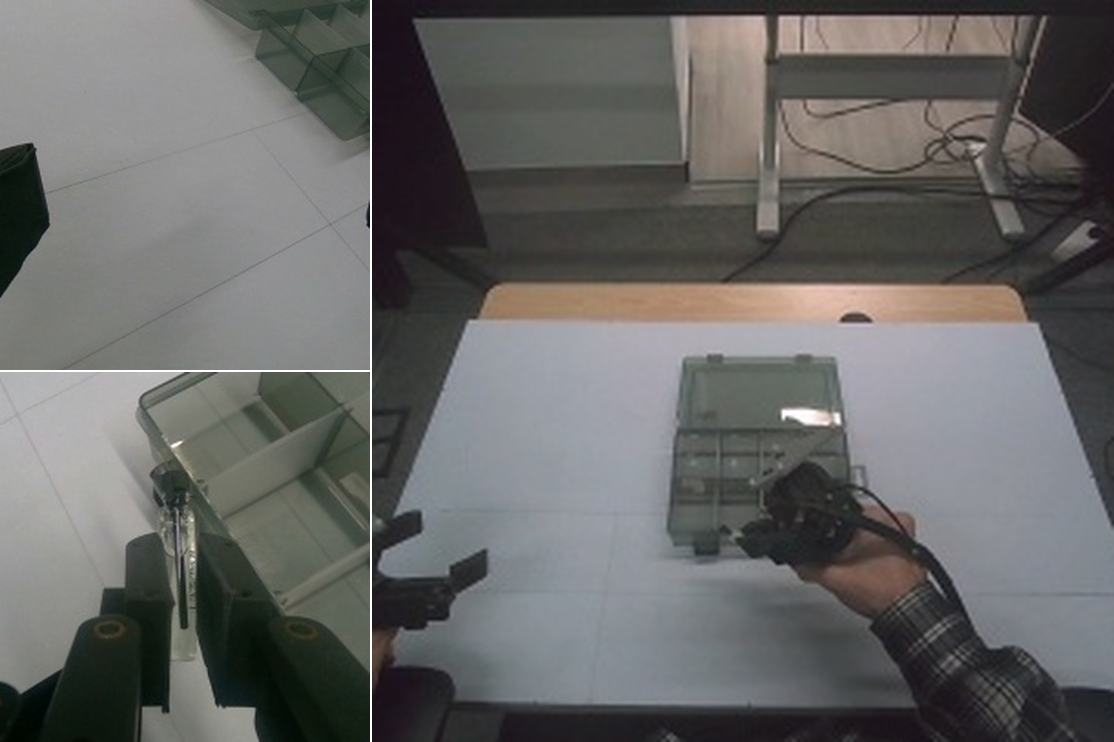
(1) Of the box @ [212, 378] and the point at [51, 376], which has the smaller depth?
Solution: box @ [212, 378]
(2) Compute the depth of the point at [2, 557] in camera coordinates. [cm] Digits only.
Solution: 18.5
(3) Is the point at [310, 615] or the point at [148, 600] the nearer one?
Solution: point at [148, 600]
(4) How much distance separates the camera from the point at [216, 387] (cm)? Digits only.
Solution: 17.6
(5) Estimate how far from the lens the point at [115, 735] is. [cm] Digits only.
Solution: 4.6
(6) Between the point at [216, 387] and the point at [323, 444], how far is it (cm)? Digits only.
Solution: 5.2
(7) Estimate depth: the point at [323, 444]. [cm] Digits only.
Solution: 16.9
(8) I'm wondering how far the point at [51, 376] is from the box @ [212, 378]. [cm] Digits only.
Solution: 10.4
